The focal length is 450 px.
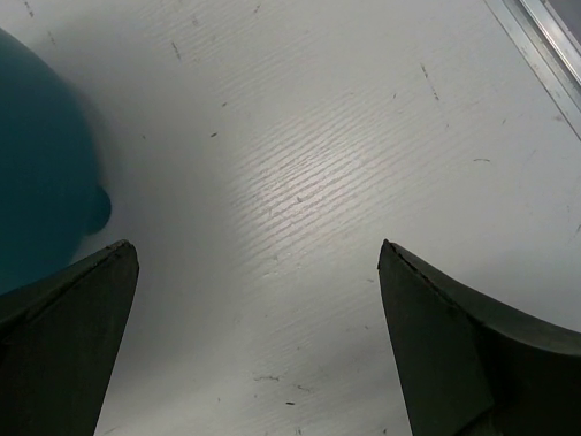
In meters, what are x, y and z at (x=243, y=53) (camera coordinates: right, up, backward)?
(-0.032, 0.112, -0.301)

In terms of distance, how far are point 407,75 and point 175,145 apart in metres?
0.16

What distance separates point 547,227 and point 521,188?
26mm

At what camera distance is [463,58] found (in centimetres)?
27.6

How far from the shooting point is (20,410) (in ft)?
0.27

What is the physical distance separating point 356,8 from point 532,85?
0.389 ft

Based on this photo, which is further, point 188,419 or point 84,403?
point 188,419

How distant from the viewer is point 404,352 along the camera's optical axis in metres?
0.12

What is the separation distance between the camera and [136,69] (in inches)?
12.36

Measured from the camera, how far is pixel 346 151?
285 millimetres

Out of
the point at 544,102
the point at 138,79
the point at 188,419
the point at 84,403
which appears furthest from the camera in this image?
the point at 138,79

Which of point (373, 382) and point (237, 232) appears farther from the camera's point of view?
point (237, 232)

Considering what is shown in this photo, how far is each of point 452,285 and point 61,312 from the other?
0.09 meters

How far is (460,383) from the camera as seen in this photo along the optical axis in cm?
8.6

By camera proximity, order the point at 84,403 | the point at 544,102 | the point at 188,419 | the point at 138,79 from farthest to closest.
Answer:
the point at 138,79 > the point at 188,419 > the point at 544,102 > the point at 84,403

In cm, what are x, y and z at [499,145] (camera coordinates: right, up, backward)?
(12.4, 4.3, -26.9)

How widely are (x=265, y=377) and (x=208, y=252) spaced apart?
0.285 ft

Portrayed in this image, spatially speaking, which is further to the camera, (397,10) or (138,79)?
(138,79)

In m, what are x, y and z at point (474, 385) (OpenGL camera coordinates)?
(0.032, -0.029, -0.080)

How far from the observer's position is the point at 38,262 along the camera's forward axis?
249 mm

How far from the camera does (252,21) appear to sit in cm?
30.1

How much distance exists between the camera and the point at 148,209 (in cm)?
30.5

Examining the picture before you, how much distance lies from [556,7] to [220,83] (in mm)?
216
